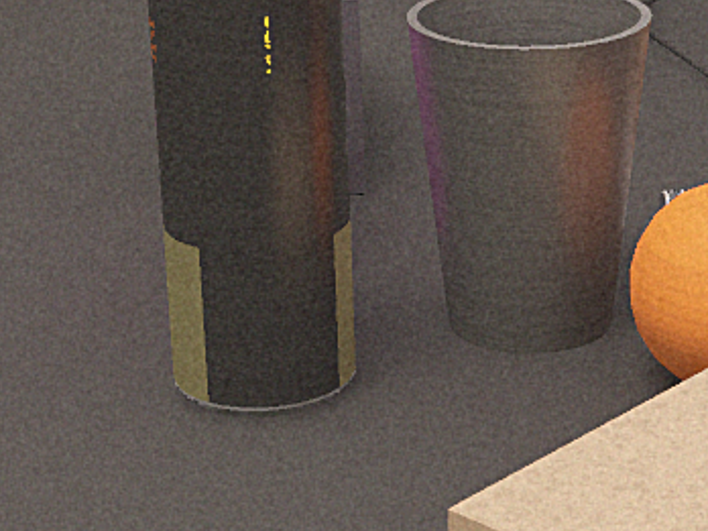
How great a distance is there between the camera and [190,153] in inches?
22.95

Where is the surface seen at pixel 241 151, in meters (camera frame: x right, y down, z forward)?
(-0.030, -0.031, 0.577)

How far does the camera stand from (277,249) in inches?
23.18

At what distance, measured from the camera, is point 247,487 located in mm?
573

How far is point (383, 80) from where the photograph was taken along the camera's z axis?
2.975 ft

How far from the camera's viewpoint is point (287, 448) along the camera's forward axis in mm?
593

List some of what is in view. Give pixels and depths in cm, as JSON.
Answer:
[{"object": "cup", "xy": [529, 155], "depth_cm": 61.3}]

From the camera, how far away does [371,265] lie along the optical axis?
71.5 centimetres

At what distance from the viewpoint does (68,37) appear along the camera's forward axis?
3.221 feet

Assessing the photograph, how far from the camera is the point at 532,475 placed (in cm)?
51.8
